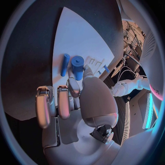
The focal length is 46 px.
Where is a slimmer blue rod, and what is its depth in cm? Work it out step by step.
Pixel: (64, 64)
Edges: (62, 76), (67, 54)
Size in the image = √((67 - 62)² + (76 - 54)²) = 23 px
Real size ≈ 4.9 cm
Depth = focal length × real size / size in the image = 46 × 4.9 / 23 = 9.8 cm
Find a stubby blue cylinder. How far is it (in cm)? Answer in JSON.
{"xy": [78, 65], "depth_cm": 10.7}
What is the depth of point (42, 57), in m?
0.070
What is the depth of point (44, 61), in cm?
7.9
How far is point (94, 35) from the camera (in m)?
0.098
